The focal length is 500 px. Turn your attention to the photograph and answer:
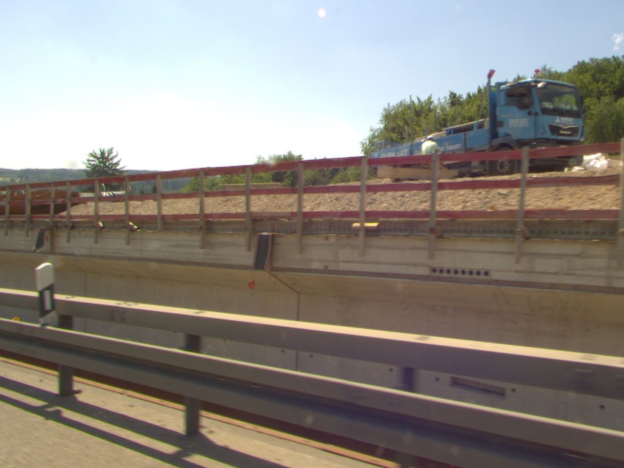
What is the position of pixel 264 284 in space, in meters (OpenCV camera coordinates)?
(-1.18, 1.24, 13.22)

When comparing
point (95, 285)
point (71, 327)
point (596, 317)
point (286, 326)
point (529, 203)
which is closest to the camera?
point (71, 327)

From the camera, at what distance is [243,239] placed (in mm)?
12720

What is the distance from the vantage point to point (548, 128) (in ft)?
44.9

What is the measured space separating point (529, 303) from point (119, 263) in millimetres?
12656

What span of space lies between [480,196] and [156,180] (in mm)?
8909

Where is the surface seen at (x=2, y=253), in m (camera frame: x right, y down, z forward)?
(-11.93, 0.72, 21.64)

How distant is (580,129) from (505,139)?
2.26 meters

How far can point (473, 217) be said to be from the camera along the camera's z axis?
8.87 m

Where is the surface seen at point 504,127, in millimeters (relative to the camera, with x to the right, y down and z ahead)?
(5440, -2897, 13682)

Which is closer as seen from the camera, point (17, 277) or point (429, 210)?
point (429, 210)

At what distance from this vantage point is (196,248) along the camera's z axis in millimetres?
13867

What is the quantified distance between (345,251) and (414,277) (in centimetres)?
168

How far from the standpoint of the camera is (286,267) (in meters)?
11.9

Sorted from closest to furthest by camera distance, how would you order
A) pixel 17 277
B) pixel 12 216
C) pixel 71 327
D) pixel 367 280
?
pixel 71 327 → pixel 367 280 → pixel 12 216 → pixel 17 277

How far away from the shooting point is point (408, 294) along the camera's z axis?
10372 millimetres

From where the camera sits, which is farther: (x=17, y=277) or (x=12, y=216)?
(x=17, y=277)

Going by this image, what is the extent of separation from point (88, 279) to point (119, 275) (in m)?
2.02

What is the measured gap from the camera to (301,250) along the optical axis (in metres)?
11.3

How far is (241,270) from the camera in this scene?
507 inches

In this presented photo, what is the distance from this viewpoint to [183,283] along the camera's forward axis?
16.1m

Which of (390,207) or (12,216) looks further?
(12,216)

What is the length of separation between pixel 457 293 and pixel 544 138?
22.3 feet
